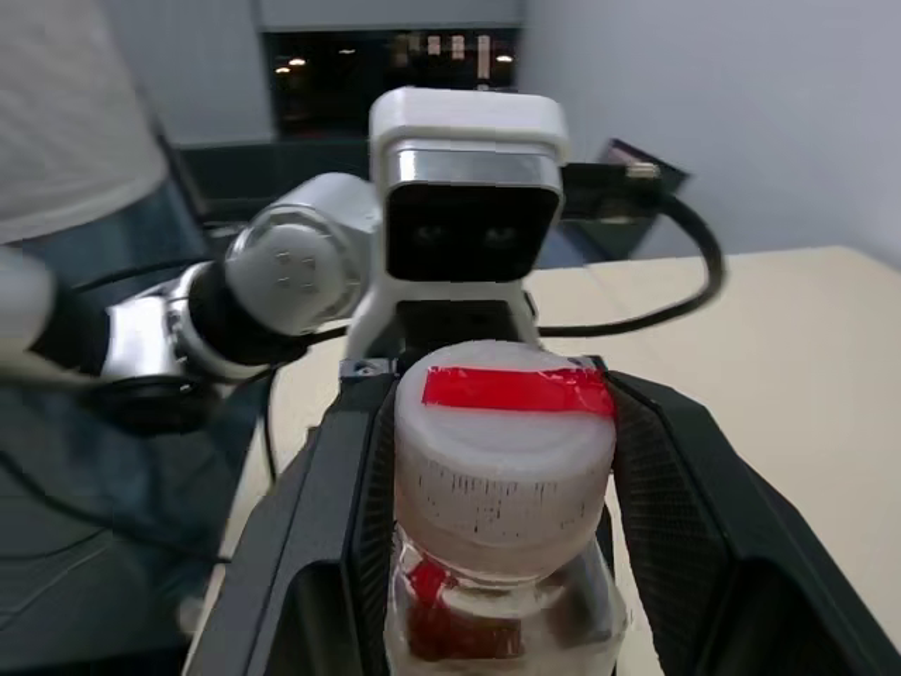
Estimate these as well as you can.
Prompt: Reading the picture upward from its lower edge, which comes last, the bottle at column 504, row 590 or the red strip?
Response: the red strip

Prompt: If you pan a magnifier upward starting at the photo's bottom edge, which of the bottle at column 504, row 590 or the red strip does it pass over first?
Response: the bottle

